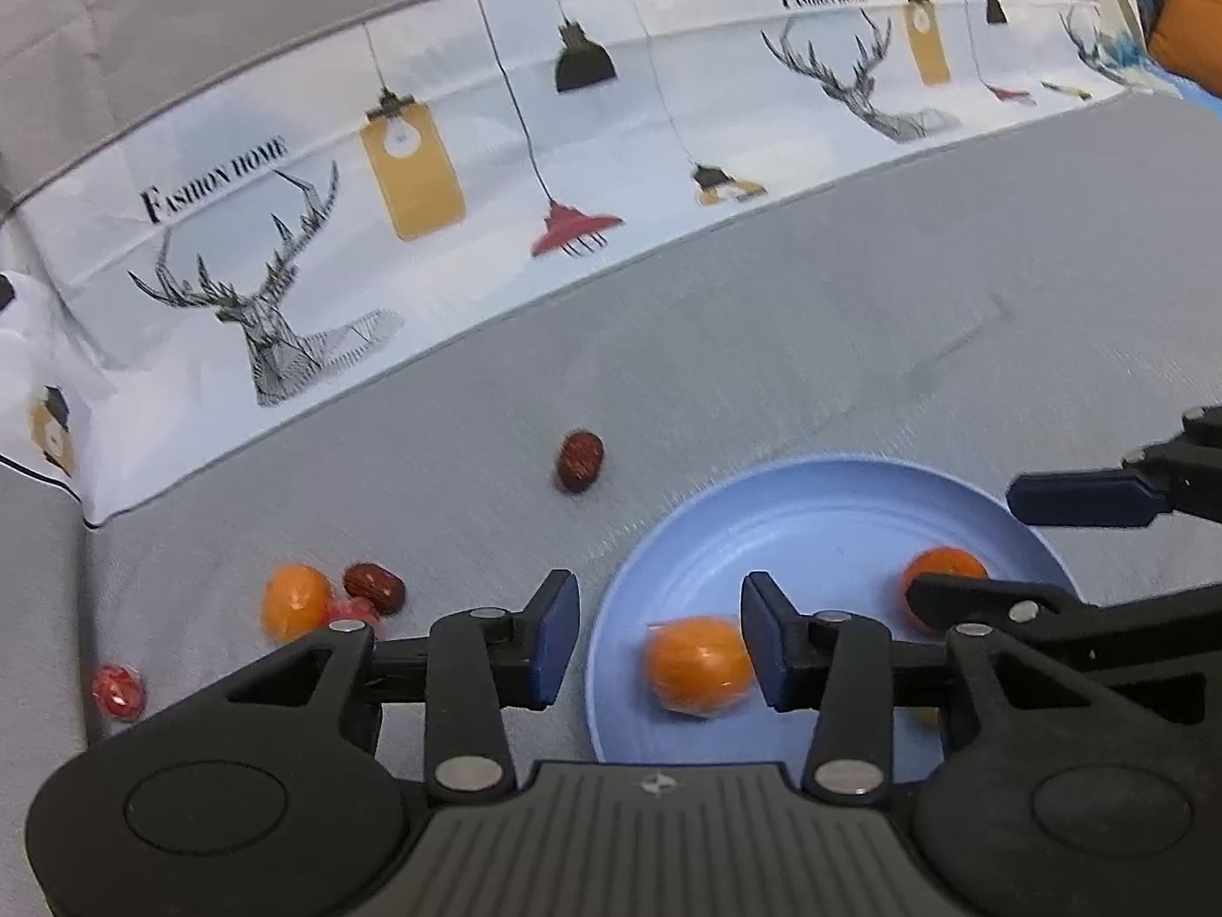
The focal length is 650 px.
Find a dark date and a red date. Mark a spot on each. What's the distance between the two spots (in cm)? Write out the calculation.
Dark date: pixel (375, 585), depth: about 27.7 cm
Red date: pixel (581, 459), depth: about 32.6 cm
Gap in the image plane: about 11.0 cm
Depth gap = 32.6 - 27.7 = 4.9 cm
Total distance = sqrt(gap in the image plane^2 + depth gap^2) = sqrt(11.0^2 + 4.9^2) = 12.0 cm
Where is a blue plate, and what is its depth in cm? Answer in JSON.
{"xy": [822, 510], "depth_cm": 29.2}
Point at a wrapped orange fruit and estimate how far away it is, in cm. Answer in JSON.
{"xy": [700, 666], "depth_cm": 22.3}
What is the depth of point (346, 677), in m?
0.076
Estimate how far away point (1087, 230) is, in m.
0.457
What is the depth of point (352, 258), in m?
0.459
